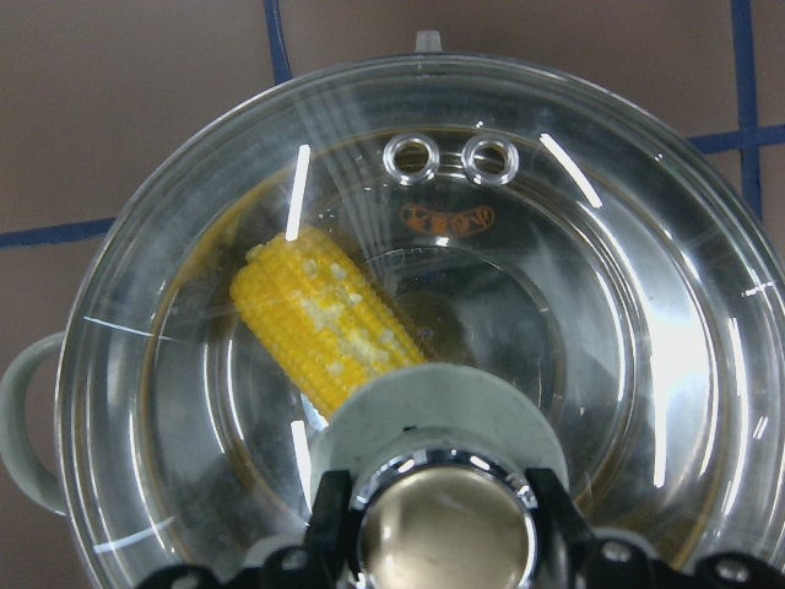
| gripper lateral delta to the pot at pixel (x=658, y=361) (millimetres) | right by 92 |
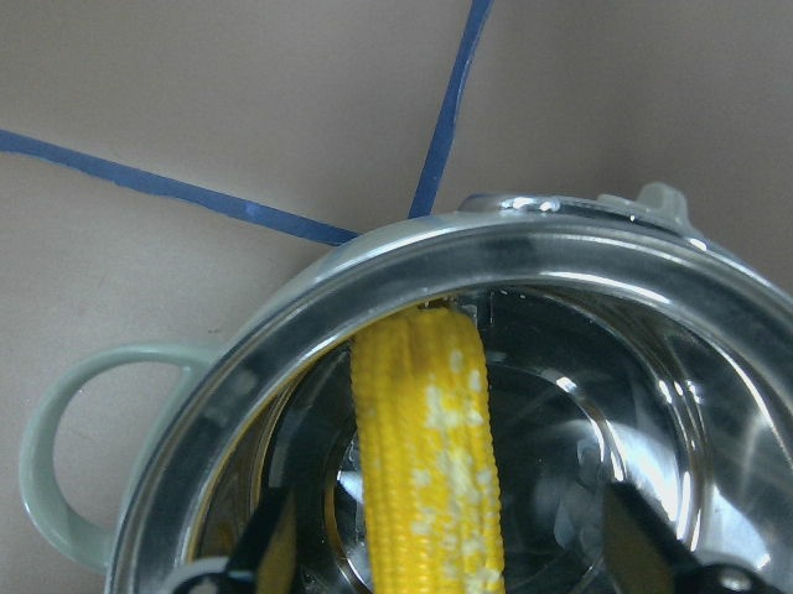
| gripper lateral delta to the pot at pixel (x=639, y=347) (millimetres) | right by 83 |
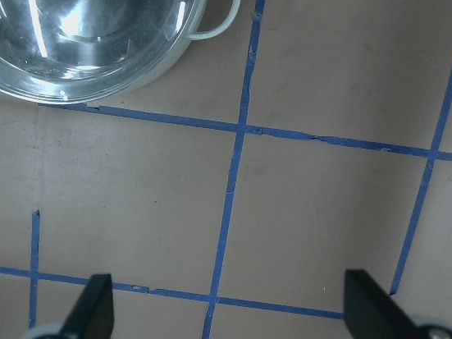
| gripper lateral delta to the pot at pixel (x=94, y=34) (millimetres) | left by 120 |
